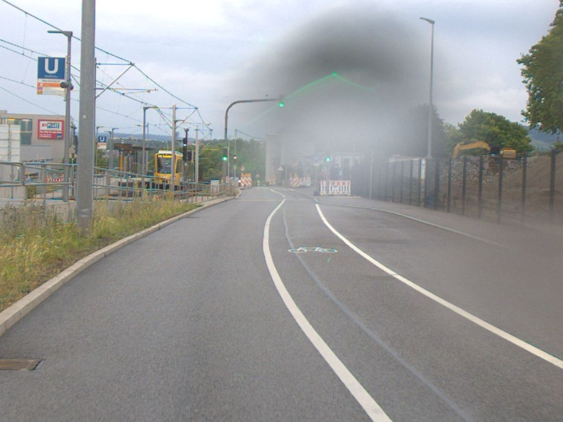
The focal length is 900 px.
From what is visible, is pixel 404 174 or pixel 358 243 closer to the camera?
pixel 358 243

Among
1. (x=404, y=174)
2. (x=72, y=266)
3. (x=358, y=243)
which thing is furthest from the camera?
(x=404, y=174)

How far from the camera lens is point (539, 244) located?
19231mm

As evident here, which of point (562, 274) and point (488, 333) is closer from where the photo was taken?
point (488, 333)

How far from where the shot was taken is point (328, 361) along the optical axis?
749cm

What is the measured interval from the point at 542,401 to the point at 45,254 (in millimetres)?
10007

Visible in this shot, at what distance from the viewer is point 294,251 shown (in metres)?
17.6

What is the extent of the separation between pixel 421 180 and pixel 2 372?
3606 cm

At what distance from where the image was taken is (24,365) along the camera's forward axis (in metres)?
7.32

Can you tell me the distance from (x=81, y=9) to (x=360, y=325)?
11.7m

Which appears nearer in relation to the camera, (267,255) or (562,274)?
(562,274)

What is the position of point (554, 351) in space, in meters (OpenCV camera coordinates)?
(2.35, 1.15, 7.91)

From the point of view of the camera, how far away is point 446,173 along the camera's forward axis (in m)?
36.7

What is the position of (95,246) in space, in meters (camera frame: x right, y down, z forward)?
(-3.55, 0.65, 17.12)

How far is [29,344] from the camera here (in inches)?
317

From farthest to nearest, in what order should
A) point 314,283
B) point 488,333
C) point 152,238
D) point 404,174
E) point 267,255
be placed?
1. point 404,174
2. point 152,238
3. point 267,255
4. point 314,283
5. point 488,333

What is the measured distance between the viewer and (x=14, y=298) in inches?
402

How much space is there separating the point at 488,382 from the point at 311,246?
12.2 meters

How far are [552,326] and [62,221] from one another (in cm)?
1283

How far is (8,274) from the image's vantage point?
38.8 feet

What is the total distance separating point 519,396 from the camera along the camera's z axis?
629 centimetres

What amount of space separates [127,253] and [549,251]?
8.07 meters

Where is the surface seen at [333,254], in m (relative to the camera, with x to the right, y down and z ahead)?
(0.97, 0.78, 16.92)
